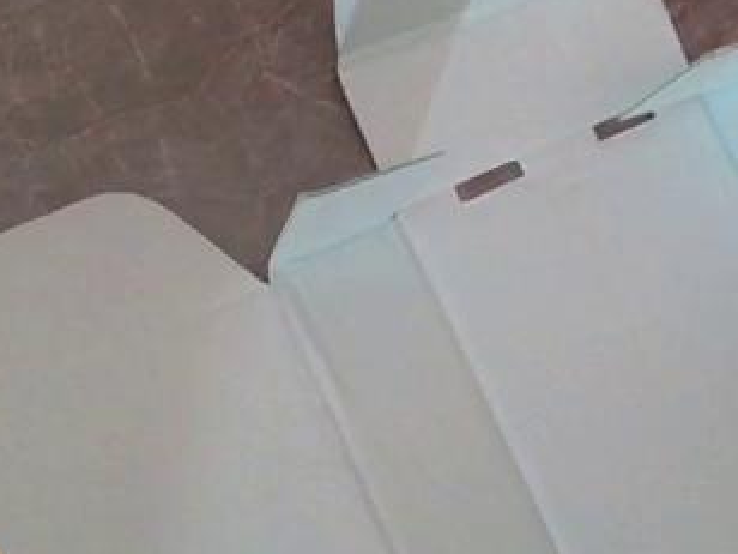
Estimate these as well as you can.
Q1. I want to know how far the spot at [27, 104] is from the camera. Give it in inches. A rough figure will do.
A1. Maybe 10 in.

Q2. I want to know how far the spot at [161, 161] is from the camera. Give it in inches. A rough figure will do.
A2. Maybe 10 in.

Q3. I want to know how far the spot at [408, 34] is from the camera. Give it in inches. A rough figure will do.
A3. Maybe 10 in.

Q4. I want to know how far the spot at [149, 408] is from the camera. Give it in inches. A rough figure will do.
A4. Maybe 9 in.

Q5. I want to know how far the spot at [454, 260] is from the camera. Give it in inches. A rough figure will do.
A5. Maybe 10 in.

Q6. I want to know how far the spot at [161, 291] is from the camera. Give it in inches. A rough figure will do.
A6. Maybe 9 in.

